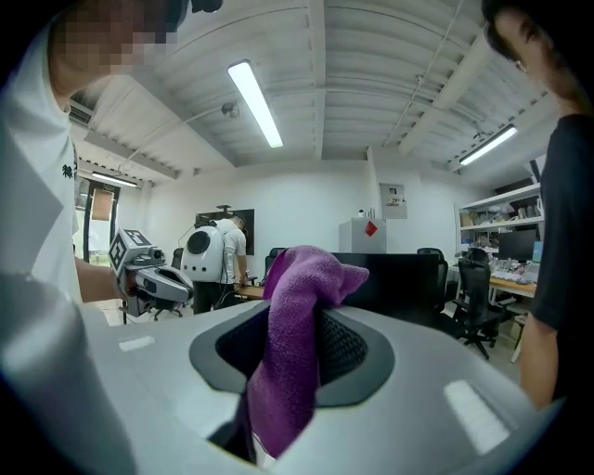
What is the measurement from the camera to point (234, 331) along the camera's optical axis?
6.2 cm

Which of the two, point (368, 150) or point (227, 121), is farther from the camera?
point (368, 150)

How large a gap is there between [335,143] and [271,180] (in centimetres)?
122.2

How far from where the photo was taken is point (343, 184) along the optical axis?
211.3 centimetres

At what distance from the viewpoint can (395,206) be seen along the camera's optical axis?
179.9 cm

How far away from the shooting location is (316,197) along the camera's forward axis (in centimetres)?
215.6

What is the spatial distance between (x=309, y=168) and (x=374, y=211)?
1.25 metres

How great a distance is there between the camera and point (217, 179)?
93.72 inches

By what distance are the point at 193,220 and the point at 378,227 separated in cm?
314.4

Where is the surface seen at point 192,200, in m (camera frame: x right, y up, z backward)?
(-2.103, 0.697, -2.415)

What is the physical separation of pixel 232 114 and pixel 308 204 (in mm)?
1560

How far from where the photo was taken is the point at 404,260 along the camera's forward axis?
13.08 inches

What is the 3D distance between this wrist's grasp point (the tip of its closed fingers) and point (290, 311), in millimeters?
25

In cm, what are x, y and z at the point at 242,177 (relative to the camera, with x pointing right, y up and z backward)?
(-95.9, 103.7, -232.0)

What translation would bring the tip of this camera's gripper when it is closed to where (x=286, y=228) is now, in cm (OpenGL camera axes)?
(-14.4, 15.3, -208.9)

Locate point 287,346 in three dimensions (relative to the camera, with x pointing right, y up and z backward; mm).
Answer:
(-6, -75, -79)

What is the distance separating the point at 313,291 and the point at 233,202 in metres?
2.56

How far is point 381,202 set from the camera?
72.05 inches

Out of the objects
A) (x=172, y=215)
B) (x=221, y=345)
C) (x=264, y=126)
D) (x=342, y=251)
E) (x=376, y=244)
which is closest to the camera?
(x=221, y=345)

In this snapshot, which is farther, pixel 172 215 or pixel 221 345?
pixel 172 215

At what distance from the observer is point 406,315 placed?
0.971ft

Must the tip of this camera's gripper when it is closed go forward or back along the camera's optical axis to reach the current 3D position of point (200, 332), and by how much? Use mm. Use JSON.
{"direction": "back", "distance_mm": 53}

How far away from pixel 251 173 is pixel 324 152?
1341 mm

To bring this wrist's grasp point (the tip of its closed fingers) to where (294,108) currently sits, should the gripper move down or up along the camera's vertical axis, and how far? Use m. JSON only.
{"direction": "up", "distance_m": 1.554}

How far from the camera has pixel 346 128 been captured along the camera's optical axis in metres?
1.61

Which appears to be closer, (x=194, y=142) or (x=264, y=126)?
(x=264, y=126)

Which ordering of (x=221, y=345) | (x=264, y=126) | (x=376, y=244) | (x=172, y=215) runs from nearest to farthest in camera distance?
1. (x=221, y=345)
2. (x=264, y=126)
3. (x=376, y=244)
4. (x=172, y=215)
